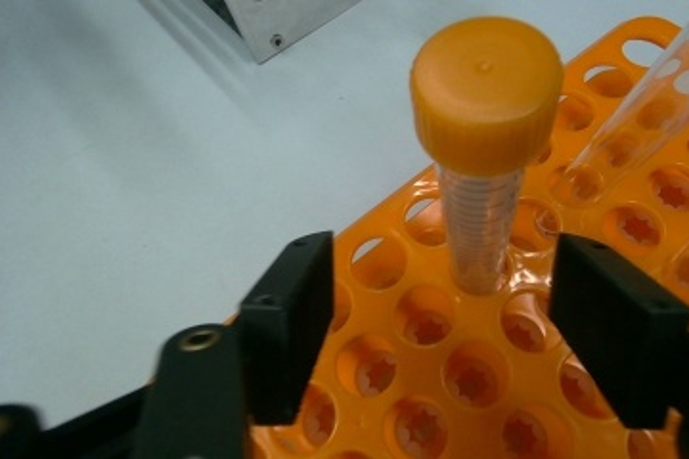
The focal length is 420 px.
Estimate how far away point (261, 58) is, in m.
0.247
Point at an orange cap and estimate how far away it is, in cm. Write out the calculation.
Pixel: (487, 65)
Edges: (412, 96), (557, 96)
Apparent size = 557 - 412 = 145 px
Real size ≈ 1.9 cm
Depth = focal length * real size / apparent size = 420 * 1.9 / 145 = 5.5 cm
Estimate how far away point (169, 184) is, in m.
0.216
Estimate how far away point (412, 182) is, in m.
0.146
